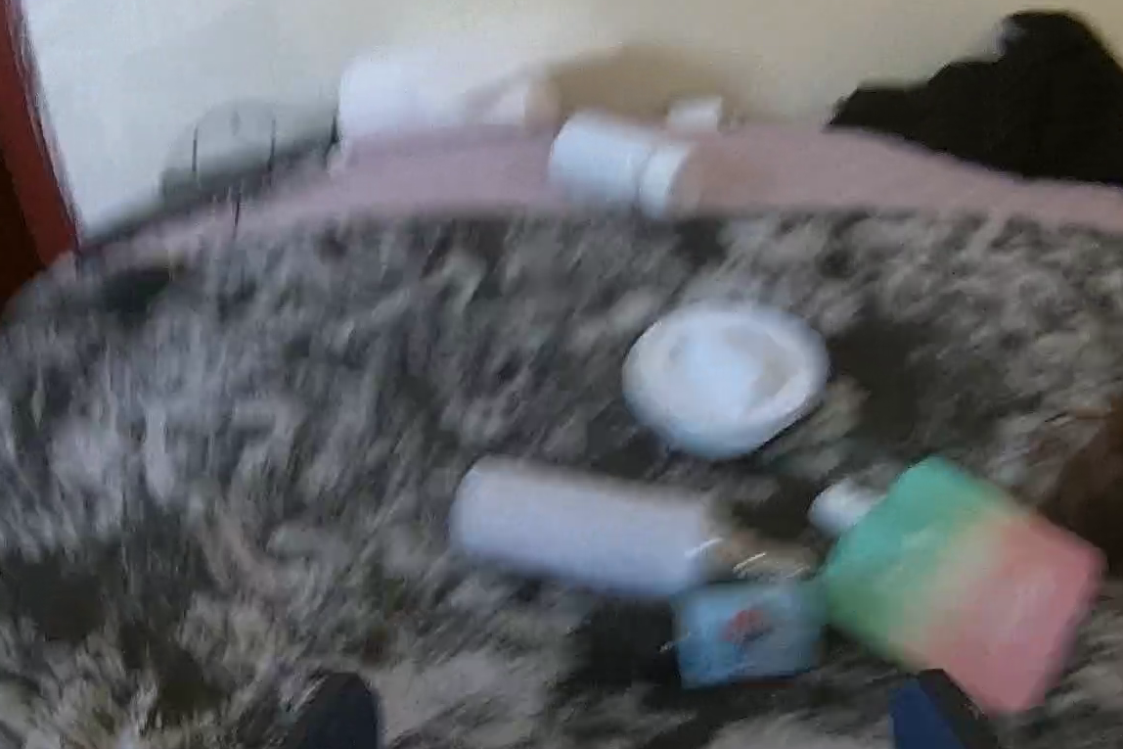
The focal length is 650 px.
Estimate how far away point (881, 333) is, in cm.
25.2
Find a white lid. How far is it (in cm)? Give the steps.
Location: (716, 379)
Edge pixels: (624, 381), (826, 381)
Apparent size = 826 - 624 = 202 px
Actual size ≈ 6.9 cm
Depth = focal length × actual size / apparent size = 650 × 6.9 / 202 = 22.2 cm
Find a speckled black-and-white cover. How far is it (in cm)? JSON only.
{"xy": [178, 493], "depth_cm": 22.1}
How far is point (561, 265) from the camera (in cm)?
28.8
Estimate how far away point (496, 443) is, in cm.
22.4
